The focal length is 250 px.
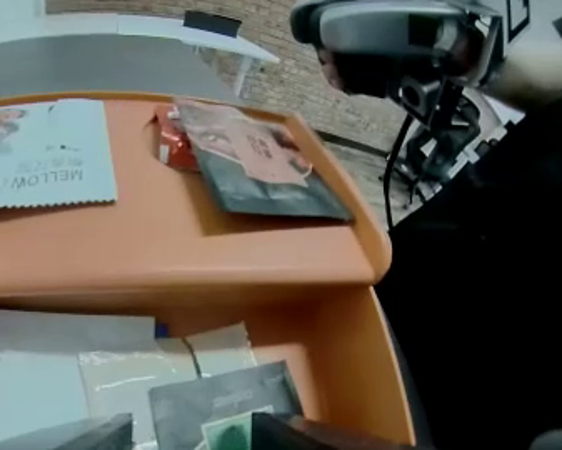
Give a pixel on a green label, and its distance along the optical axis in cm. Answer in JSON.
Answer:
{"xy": [227, 432], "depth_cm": 8.7}

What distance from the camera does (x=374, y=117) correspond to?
8.322 feet

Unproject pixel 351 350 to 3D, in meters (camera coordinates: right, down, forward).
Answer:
(0.040, 0.064, 0.128)

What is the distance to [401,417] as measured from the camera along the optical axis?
0.098 metres

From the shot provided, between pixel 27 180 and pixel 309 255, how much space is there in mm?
119

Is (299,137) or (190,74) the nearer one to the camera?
(299,137)

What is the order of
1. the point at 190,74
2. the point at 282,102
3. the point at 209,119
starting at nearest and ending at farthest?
1. the point at 209,119
2. the point at 190,74
3. the point at 282,102

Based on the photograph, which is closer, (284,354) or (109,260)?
(109,260)

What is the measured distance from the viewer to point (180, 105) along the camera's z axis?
0.127m

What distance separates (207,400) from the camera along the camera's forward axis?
9.3 cm

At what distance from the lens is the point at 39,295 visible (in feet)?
0.175

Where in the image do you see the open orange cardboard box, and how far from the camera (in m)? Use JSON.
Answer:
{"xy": [109, 264], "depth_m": 0.068}

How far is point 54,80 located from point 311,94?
6.786 ft

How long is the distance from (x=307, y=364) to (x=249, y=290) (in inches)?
3.06

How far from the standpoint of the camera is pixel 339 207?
140 millimetres

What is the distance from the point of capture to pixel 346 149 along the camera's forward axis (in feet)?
7.663

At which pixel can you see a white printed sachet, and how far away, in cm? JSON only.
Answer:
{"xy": [24, 165], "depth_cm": 6.9}

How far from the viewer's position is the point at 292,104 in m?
2.091

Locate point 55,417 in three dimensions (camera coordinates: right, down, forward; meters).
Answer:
(-0.086, 0.075, 0.054)

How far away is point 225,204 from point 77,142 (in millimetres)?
74
